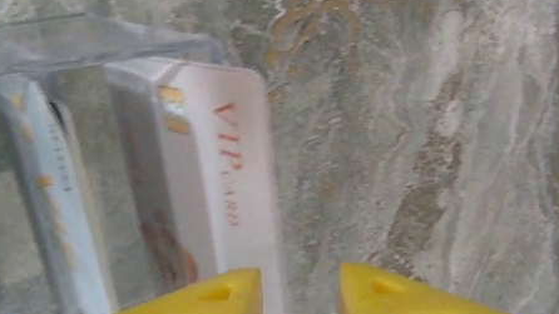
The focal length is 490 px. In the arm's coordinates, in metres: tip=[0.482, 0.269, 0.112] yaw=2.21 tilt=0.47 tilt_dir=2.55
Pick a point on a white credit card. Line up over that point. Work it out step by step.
White credit card: at (219, 169)
Spot straight below the gripper: (262, 235)
Error right in the image ≈ -0.005 m
Error up in the image ≈ 0.013 m
Image right, in the arm's axes = (cos(yaw), sin(yaw)) = (cos(2.21), sin(2.21)) = (-0.597, 0.803)
Image up, in the arm's axes = (-sin(yaw), cos(yaw)) = (-0.803, -0.597)
Move = error right × image right + error up × image up = -0.005 × (-0.597, 0.803) + 0.013 × (-0.803, -0.597) = (-0.007, -0.012) m
New position = tip + move = (0.482, 0.269) + (-0.007, -0.012) = (0.475, 0.257) m
Distance to move = √((-0.007)² + (-0.012)²) = 0.014 m
Lined up to begin with (within 0.02 m)? 0.014 < 0.02, so yes
